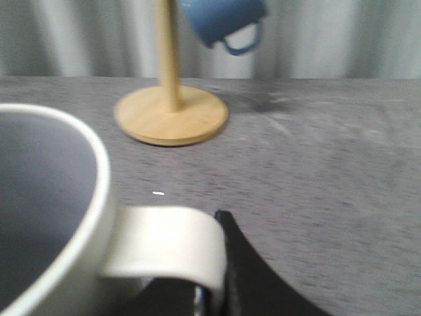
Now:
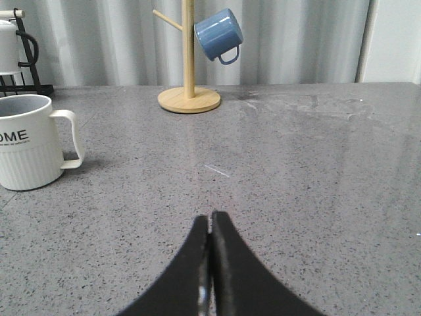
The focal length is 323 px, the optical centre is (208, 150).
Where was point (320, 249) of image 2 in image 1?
out of view
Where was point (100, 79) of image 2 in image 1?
[36, 65]
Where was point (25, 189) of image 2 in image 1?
out of view
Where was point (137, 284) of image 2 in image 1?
out of view
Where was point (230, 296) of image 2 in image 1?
on the gripper
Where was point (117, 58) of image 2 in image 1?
[55, 31]
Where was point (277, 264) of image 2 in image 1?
out of view
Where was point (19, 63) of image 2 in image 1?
out of view
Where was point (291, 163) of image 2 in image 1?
out of view
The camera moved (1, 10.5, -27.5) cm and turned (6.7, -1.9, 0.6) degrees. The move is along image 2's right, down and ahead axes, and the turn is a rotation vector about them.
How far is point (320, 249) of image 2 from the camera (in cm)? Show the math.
In image 1: out of view, so can't triangulate
Estimated depth ≈ 30.1 cm
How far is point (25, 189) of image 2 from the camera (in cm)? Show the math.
In image 1: out of view, so can't triangulate
Estimated depth ≈ 39.2 cm
